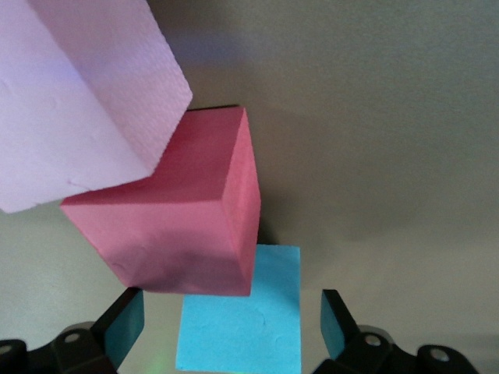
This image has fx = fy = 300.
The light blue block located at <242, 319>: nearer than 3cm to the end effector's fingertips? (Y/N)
Y

